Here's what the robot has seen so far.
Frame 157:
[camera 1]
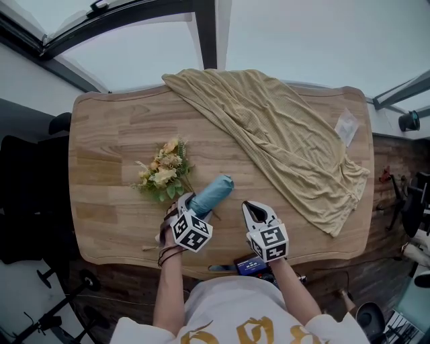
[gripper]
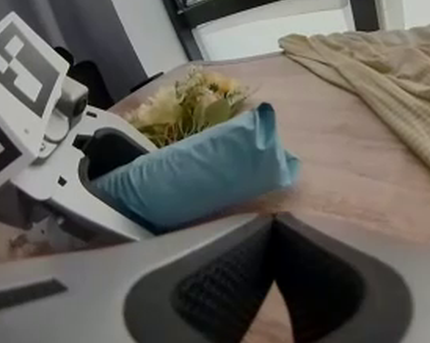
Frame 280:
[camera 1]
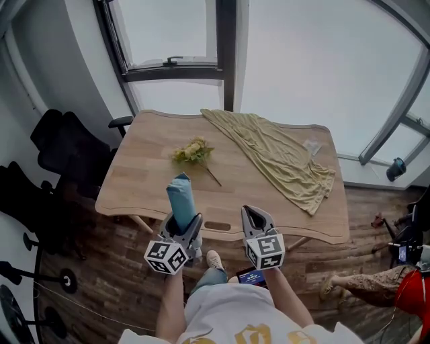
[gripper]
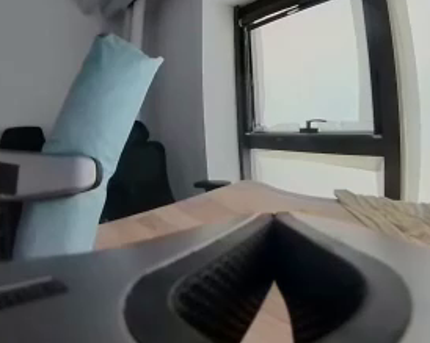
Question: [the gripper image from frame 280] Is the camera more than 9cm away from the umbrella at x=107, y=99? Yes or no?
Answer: yes

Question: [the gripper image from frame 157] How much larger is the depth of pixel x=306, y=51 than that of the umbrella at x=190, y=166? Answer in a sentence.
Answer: Pixel x=306, y=51 is more remote from the camera than the umbrella at x=190, y=166 by 22.4cm.

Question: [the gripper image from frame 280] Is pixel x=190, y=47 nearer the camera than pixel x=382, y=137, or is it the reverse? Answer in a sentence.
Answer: Comparing pixel x=190, y=47 and pixel x=382, y=137, the smaller distance from the camera belongs to pixel x=382, y=137.

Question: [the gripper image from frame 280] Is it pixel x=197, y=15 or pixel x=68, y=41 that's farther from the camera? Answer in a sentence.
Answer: Of pixel x=197, y=15 and pixel x=68, y=41, the more distant from the viewpoint is pixel x=68, y=41.

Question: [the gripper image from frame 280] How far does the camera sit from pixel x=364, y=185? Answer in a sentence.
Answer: Pixel x=364, y=185 lies at roughly 103.6cm from the camera.

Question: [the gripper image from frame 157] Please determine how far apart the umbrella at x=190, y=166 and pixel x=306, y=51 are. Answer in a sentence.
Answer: The vector from the umbrella at x=190, y=166 to pixel x=306, y=51 has a length of 37.5cm.

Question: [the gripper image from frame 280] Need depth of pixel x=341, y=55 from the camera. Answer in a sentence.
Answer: Relative to the camera, pixel x=341, y=55 sits at a depth of 95.8cm.

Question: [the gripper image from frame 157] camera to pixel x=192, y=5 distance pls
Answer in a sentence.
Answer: Relative to the camera, pixel x=192, y=5 sits at a depth of 97.7cm.

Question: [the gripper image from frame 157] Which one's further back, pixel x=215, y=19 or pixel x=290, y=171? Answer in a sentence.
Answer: Between pixel x=290, y=171 and pixel x=215, y=19, the one that lies farther from the camera is pixel x=215, y=19.

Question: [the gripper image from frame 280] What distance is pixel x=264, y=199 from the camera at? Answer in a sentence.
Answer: The camera sees pixel x=264, y=199 at a depth of 92.4cm.

